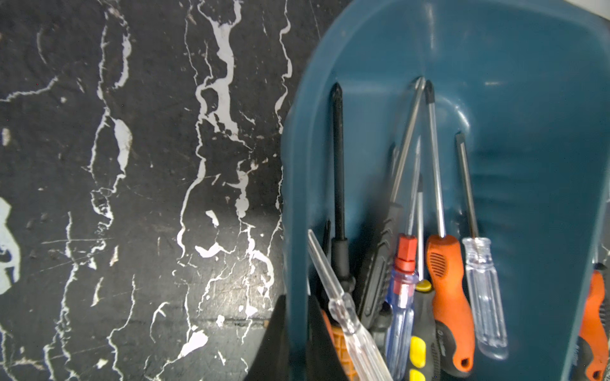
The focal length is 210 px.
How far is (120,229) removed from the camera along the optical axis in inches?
4.99

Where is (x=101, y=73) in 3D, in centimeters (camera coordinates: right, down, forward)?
(-10.8, -5.8, 11.6)

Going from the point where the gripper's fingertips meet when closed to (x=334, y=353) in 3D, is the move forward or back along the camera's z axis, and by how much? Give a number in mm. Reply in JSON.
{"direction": "back", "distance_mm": 30}

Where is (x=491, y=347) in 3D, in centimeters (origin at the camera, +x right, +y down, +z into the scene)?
(12.1, 9.5, 13.4)

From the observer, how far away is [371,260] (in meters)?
0.122

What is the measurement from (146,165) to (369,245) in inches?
5.66

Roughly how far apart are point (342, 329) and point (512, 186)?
0.424ft

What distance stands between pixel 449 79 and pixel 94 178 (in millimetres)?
218

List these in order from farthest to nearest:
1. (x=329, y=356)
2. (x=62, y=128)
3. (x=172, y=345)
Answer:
(x=172, y=345)
(x=62, y=128)
(x=329, y=356)

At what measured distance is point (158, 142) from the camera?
12.5 centimetres

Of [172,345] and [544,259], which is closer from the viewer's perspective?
[544,259]

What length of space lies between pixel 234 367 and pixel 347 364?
0.297 feet

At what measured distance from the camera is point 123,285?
0.131 meters

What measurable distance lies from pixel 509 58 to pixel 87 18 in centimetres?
21.8

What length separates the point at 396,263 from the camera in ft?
0.435

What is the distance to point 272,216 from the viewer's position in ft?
0.469

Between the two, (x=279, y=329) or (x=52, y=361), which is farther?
(x=52, y=361)

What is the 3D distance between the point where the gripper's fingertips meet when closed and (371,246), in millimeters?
55

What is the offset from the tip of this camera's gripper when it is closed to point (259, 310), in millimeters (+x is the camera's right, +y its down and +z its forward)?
(-29, 31, 54)

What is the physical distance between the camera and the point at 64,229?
0.121 m

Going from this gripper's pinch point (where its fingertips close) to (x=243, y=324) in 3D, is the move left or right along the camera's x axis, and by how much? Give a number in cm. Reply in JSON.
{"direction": "left", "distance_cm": 4.0}

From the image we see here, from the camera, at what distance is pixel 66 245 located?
0.402ft

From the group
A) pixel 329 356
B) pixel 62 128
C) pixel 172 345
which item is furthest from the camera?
pixel 172 345

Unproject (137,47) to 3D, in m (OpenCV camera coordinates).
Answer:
(-0.090, -0.072, 0.117)

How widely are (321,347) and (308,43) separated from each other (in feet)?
0.484

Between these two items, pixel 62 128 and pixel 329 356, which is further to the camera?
pixel 62 128

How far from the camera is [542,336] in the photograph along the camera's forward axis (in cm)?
12.1
